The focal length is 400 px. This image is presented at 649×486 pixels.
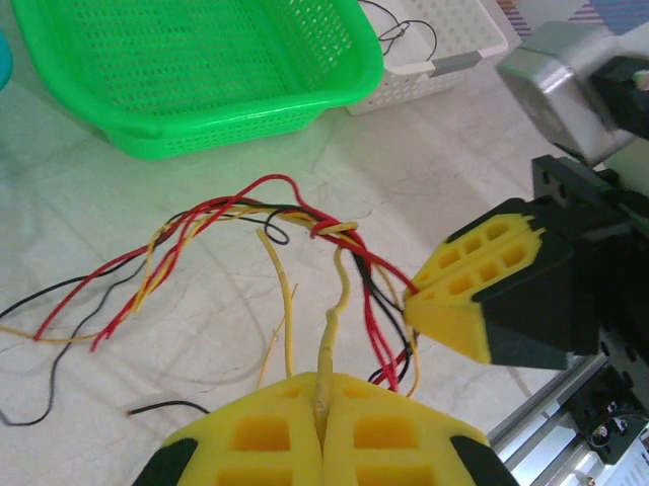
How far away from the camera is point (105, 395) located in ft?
0.875

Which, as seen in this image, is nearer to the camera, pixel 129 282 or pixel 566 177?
pixel 566 177

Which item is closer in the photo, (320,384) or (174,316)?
(320,384)

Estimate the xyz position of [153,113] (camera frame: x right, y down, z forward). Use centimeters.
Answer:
(-14.6, -11.5, 34.9)

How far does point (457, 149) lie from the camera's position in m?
0.493

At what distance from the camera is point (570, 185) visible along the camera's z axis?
164mm

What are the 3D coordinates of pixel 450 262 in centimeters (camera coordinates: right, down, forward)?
(6.2, 0.9, 18.5)

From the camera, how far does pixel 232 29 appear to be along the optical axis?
1.371 ft

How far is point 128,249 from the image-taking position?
0.306 m

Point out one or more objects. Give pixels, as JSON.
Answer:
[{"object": "yellow-tan cable", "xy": [331, 334]}]

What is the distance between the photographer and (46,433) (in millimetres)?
248

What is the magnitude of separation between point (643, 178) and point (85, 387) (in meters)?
0.323

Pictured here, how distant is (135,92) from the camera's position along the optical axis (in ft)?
1.146

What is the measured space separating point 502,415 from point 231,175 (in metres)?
0.342

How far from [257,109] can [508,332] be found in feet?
0.700

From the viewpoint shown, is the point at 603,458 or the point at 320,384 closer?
the point at 320,384

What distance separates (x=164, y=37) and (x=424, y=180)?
30.6 cm

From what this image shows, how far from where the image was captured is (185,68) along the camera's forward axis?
0.379 meters
